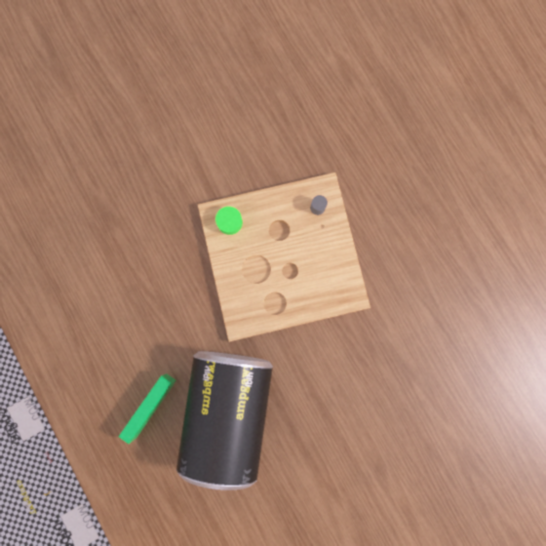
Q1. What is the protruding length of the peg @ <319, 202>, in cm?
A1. around 2.2 centimetres

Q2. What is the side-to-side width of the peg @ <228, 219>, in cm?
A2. around 2.5 centimetres

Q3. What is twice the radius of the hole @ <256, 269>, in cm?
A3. around 2.9 centimetres

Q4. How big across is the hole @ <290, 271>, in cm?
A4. around 1.7 centimetres

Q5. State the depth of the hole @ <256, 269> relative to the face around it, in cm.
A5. around 0.5 centimetres

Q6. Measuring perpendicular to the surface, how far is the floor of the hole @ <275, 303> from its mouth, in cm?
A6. around 0.6 centimetres

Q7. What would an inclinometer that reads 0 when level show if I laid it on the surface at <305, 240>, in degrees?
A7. around 0°

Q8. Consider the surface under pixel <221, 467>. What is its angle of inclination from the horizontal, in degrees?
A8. around 9°

